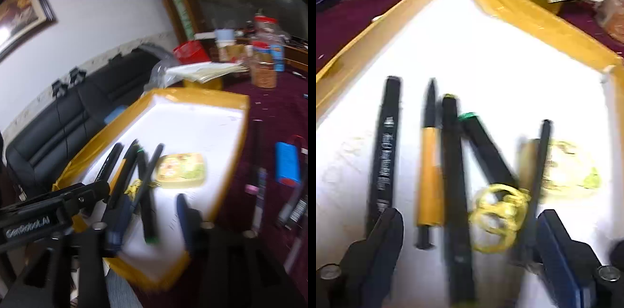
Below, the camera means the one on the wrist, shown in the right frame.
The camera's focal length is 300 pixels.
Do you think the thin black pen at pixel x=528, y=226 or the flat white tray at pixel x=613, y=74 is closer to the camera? The thin black pen
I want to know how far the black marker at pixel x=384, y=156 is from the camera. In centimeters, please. 16.3 centimeters
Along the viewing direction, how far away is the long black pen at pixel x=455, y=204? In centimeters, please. 16.8 centimeters
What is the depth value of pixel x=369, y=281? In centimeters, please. 7.7 centimeters
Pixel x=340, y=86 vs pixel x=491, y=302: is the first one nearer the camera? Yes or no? No
